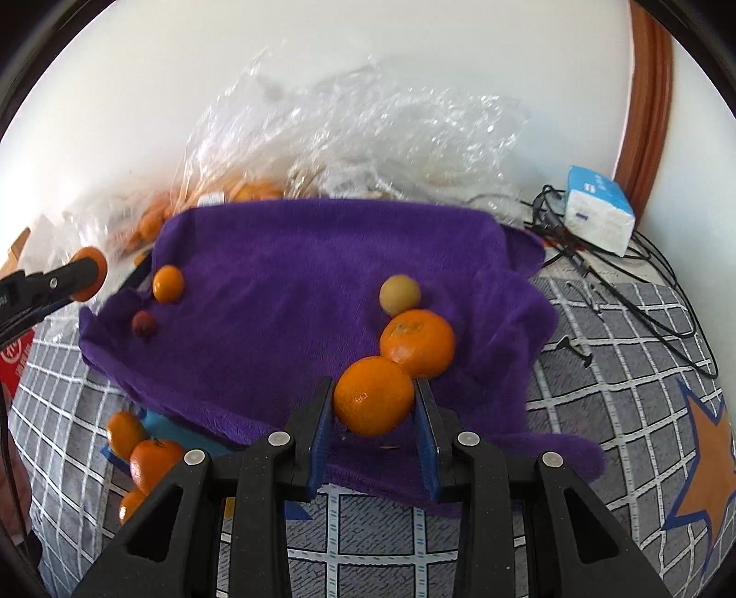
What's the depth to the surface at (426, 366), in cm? Roughly 14.2 centimeters from the viewpoint.
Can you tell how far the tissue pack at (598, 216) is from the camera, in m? The tissue pack at (598, 216) sits about 0.228 meters away.
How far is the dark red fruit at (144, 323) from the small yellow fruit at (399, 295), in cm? Somewhere around 20.8 centimeters.
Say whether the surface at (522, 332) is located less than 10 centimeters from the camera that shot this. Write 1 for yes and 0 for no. 0
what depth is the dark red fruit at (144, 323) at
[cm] About 17.9 centimeters.
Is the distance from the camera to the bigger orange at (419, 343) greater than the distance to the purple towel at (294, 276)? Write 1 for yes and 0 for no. 0
